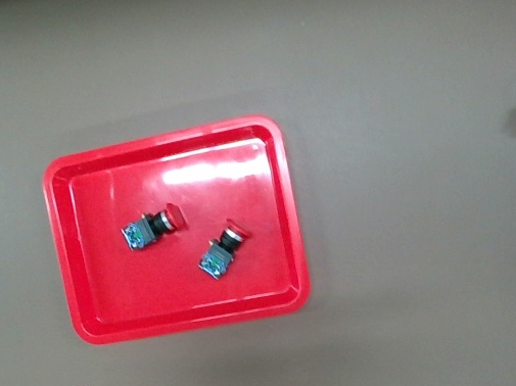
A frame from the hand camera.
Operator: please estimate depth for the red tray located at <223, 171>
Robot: 54.7 centimeters.
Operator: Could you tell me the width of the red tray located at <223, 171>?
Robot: 33.1 centimeters.
